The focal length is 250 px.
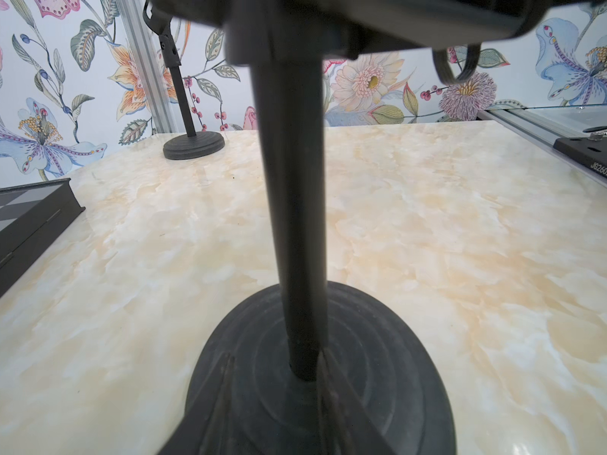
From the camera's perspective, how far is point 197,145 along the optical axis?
1.392 ft

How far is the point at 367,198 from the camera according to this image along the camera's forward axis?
27.7cm

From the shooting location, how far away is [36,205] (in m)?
0.22

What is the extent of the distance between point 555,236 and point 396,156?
19.3 cm

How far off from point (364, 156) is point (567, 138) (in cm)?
24.3

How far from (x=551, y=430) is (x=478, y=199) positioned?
7.53 inches

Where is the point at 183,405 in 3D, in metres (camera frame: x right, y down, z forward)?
(-0.059, 0.081, 0.120)

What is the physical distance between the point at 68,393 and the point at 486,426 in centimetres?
20.0

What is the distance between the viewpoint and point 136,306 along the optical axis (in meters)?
0.17

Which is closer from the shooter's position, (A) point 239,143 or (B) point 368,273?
(B) point 368,273

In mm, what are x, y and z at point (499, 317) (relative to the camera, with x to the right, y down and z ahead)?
(110, 48, 159)

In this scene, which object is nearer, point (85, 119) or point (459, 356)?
point (459, 356)

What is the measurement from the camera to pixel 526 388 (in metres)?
0.13

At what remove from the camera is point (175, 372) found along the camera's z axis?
133 mm

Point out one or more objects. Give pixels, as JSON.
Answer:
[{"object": "pole", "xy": [290, 196]}]

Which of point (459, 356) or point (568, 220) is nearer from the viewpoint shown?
point (459, 356)

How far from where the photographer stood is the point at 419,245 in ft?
0.70

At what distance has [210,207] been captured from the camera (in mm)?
277
